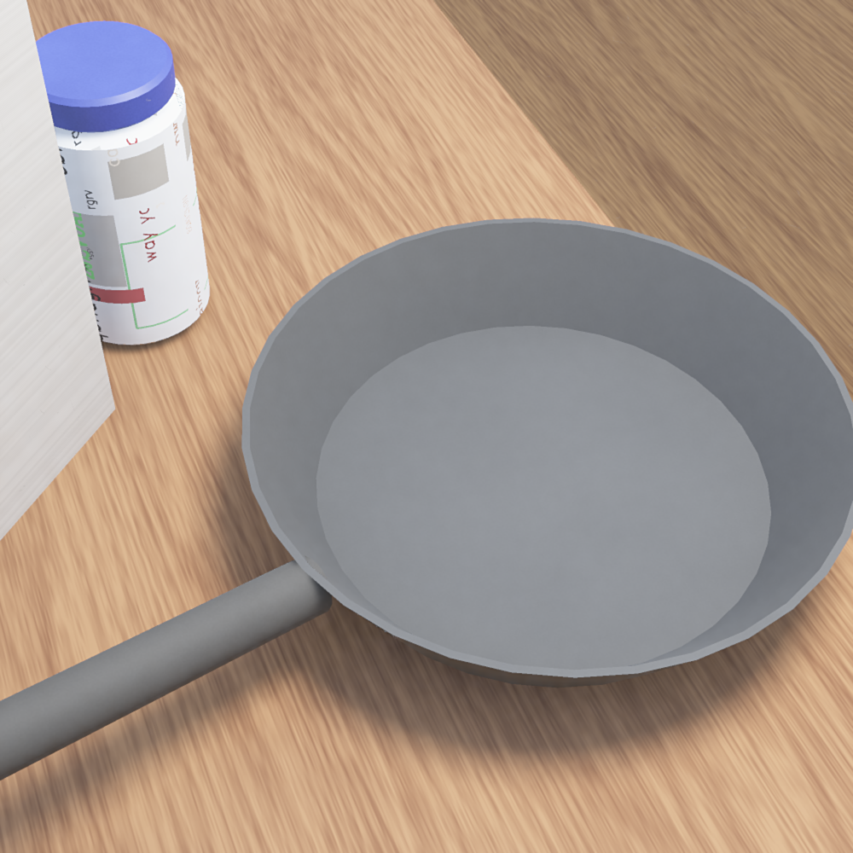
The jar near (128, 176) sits 538mm from the camera.
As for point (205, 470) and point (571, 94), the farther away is point (571, 94).
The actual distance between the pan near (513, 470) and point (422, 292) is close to 97mm.
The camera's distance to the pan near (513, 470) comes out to 558mm.
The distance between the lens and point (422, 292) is 602mm.
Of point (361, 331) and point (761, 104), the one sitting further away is point (761, 104).
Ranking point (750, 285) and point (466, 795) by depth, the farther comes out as point (750, 285).
